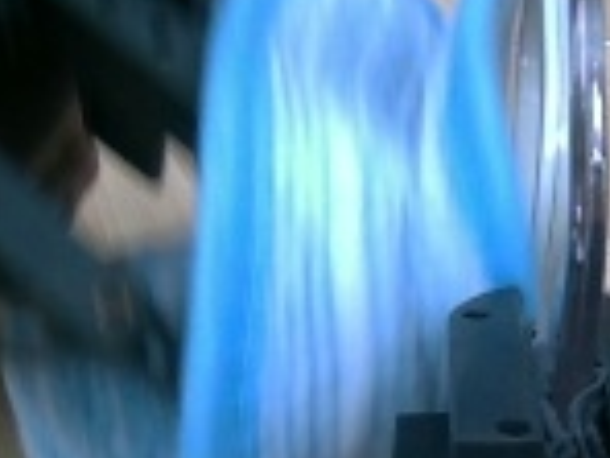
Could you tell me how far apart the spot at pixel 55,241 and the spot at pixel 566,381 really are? 7.4 cm
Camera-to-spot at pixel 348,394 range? 12.3 cm
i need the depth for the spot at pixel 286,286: 12.2 cm
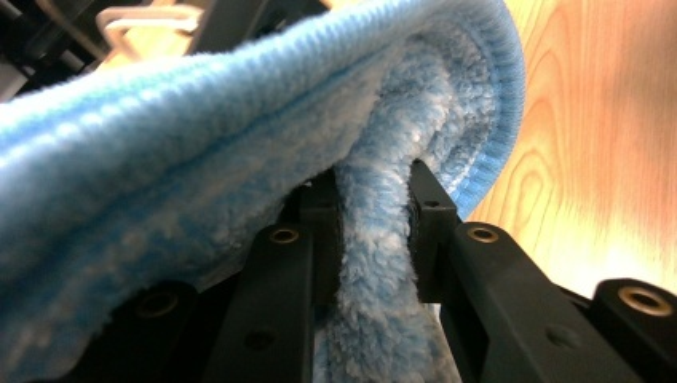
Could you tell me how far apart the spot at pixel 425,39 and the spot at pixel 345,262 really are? 6.1 cm
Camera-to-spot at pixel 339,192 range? 9.3 cm
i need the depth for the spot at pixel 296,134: 7.9 cm
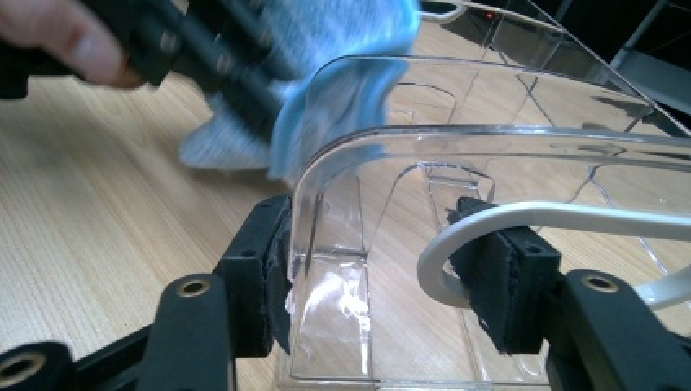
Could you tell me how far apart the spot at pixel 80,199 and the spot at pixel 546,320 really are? 24.9 cm
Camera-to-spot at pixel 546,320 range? 7.0 cm
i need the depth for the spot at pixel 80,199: 21.5 cm
